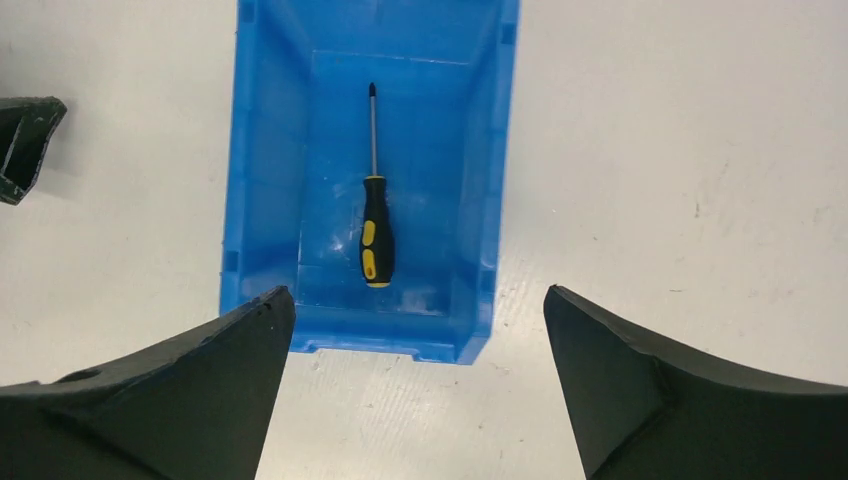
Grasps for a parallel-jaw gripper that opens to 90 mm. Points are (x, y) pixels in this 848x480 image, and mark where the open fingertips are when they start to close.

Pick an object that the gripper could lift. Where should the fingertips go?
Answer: [[346, 239], [403, 228]]

